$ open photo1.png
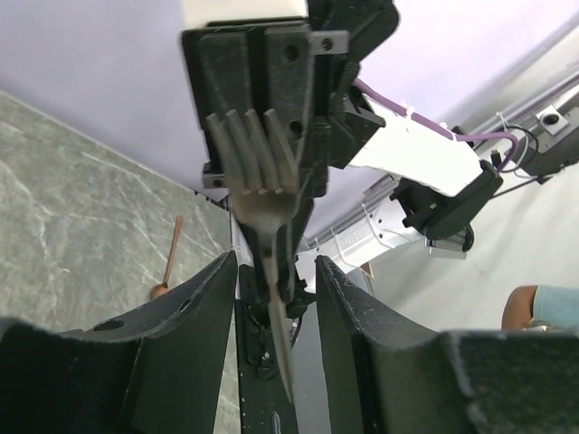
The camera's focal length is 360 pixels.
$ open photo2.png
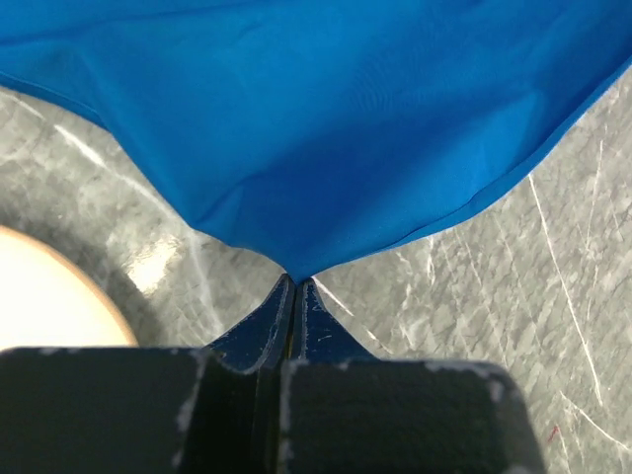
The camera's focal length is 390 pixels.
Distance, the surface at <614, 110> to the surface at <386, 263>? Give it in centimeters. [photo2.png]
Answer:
Approx. 25.0 centimetres
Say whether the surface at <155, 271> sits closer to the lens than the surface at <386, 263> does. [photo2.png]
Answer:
Yes
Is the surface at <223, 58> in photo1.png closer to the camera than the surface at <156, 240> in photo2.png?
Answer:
Yes
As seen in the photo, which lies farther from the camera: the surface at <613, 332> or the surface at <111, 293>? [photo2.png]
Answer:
The surface at <613, 332>
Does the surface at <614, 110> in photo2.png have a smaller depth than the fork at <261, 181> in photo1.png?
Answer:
No
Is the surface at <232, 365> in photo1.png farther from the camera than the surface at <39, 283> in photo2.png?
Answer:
Yes
